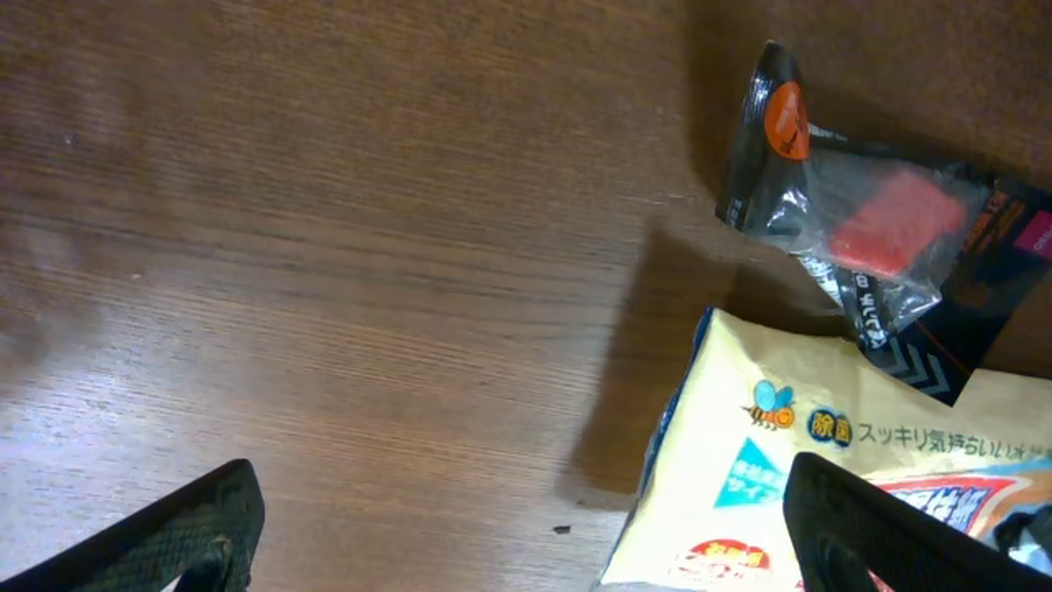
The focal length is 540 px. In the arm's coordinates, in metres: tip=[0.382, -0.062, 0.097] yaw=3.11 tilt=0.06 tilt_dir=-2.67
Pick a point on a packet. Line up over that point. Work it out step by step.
Packet: at (783, 395)
Spot straight below the gripper: (510, 268)
Error right in the picture ~ 0.098 m
Error up in the picture ~ -0.042 m
Picture right, in the arm's axes = (cos(yaw), sin(yaw)) = (cos(3.11), sin(3.11)) = (-1.000, 0.032)
Picture up, in the arm's axes = (-sin(yaw), cos(yaw)) = (-0.032, -1.000)
Move = error right * picture right + error up * picture up = 0.098 * (-1.000, 0.032) + (-0.042) * (-0.032, -1.000) = (-0.097, 0.045) m
Goal = tip + move = (0.382, -0.062) + (-0.097, 0.045) = (0.285, -0.017) m
Length of the move = sqrt((-0.097)**2 + 0.045**2) = 0.107 m
Already lined up (within 0.02 m)? 0.107 >= 0.02, so no
